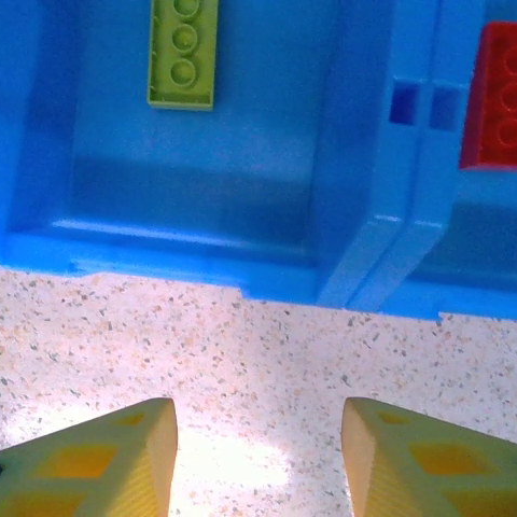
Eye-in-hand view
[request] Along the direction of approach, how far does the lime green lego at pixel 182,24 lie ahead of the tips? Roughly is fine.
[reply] 16 centimetres
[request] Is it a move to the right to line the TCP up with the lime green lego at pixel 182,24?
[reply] No
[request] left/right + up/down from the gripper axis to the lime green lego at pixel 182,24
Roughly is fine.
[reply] Left 4 centimetres / up 9 centimetres
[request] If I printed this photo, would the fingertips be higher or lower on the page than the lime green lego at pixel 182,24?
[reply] Lower
